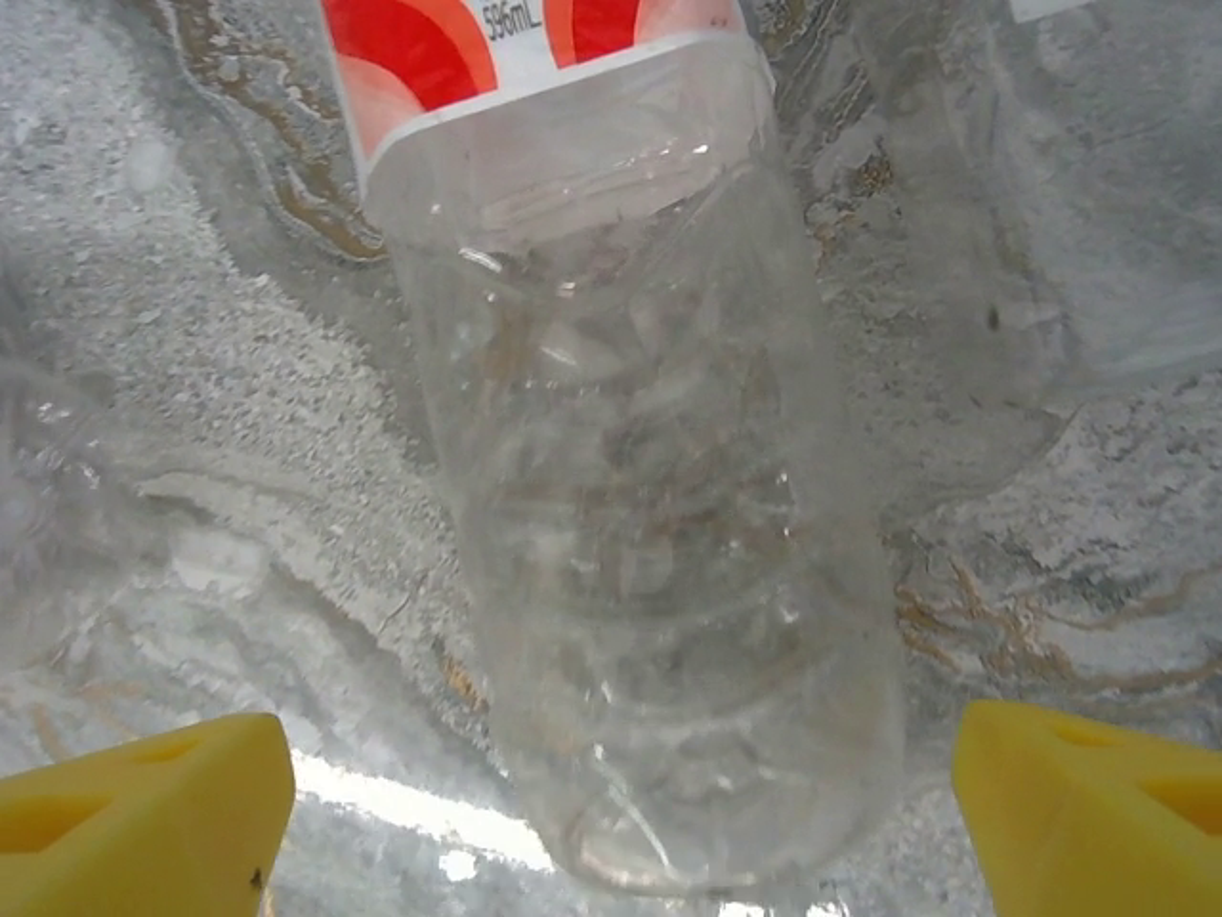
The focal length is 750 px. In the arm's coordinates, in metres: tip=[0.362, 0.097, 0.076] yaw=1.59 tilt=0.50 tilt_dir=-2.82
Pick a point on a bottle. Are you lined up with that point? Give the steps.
Bottle: at (583, 205)
Where the gripper would land: (667, 641)
Error right in the picture ≈ -0.005 m
Error up in the picture ≈ 0.070 m
Picture right, in the arm's axes = (cos(yaw), sin(yaw)) = (cos(1.59), sin(1.59)) = (-0.019, 1.000)
Picture up, in the arm's axes = (-sin(yaw), cos(yaw)) = (-1.000, -0.019)
Move = error right × picture right + error up × picture up = -0.005 × (-0.019, 1.000) + 0.070 × (-1.000, -0.019) = (-0.070, -0.006) m
Target = tip + move = (0.362, 0.097) + (-0.070, -0.006) = (0.292, 0.091) m
Length of the move = √((-0.070)² + (-0.006)²) = 0.070 m
Lined up (within 0.02 m)? 0.070 ≥ 0.02, so no
